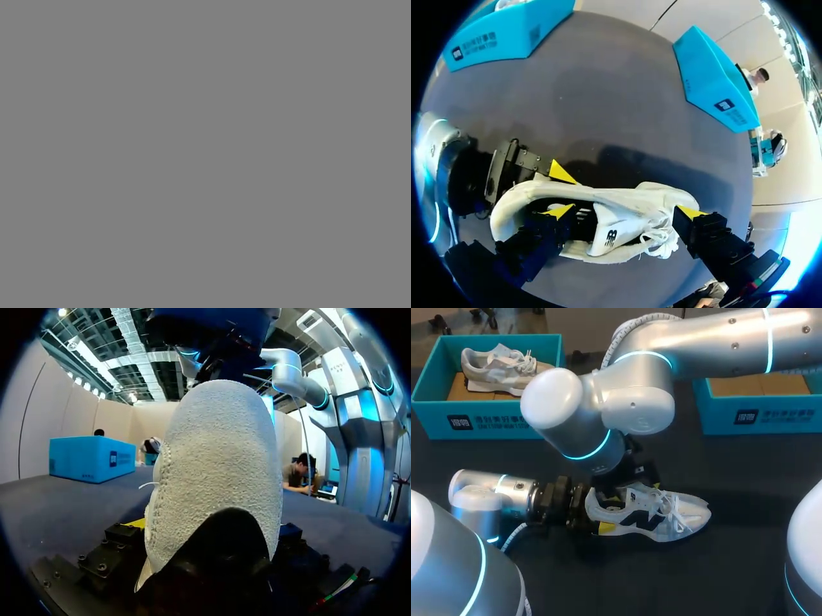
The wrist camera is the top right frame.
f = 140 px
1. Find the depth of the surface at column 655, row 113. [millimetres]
Approx. 267 millimetres.
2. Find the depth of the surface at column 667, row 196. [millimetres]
Approx. 158 millimetres.
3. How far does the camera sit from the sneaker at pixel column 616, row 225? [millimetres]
Approx. 102 millimetres.
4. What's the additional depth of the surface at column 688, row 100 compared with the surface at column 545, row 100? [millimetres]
Approx. 135 millimetres.
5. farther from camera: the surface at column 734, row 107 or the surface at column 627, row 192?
The surface at column 734, row 107.
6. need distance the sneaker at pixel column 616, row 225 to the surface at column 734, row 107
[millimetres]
Approx. 440 millimetres.
